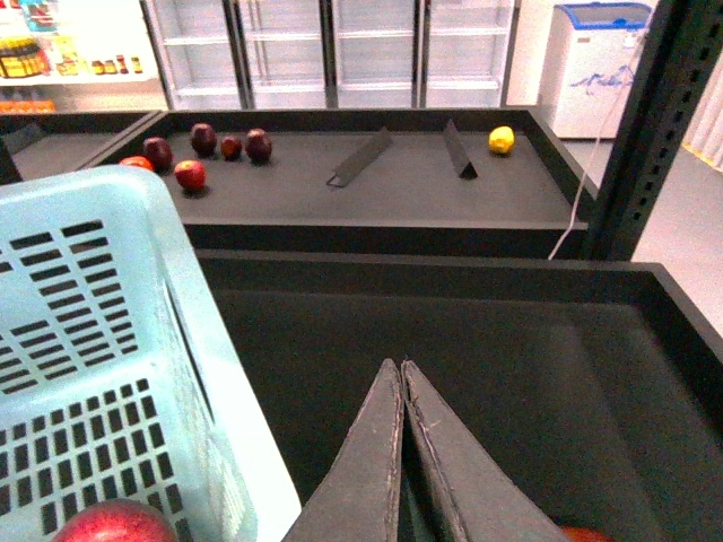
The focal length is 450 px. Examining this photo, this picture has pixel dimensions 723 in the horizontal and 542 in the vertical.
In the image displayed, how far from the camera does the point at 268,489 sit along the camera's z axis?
0.180m

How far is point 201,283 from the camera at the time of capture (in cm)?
25.1

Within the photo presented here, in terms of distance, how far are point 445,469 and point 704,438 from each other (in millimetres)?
643

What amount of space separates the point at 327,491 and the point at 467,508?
19 millimetres

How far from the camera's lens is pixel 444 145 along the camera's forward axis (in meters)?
1.374

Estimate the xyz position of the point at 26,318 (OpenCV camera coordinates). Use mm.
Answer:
(-248, 31, 329)

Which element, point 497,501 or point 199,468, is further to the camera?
point 199,468

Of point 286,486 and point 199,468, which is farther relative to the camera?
point 199,468

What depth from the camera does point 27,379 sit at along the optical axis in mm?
366

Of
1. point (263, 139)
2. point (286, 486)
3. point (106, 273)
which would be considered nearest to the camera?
point (286, 486)

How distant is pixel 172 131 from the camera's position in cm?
145.4

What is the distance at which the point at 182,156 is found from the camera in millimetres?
1313

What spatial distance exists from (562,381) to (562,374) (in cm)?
1.3

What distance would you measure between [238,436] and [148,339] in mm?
244

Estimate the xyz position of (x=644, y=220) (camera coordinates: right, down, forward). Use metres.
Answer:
(0.453, -0.089, 0.715)

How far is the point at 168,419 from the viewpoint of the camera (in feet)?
1.255

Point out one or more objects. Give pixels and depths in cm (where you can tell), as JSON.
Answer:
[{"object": "basket", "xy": [79, 340], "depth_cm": 36.8}, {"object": "yellow fruit", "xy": [503, 138], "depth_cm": 128.0}, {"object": "dark tray", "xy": [475, 340]}]

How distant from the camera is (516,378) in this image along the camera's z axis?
0.627 meters
